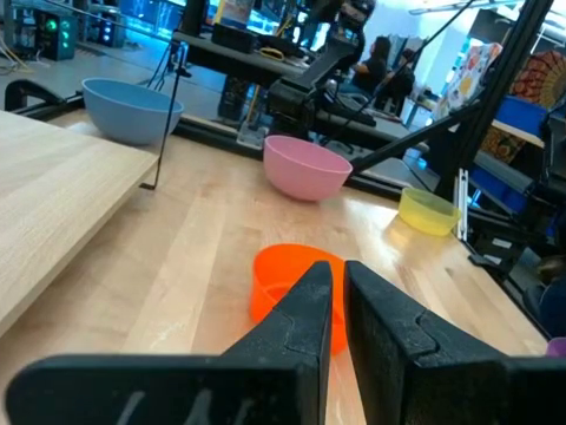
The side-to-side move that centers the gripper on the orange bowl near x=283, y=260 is 31 millimeters left.
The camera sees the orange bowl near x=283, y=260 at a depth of 378 millimeters.
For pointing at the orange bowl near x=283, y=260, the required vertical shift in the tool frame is down.
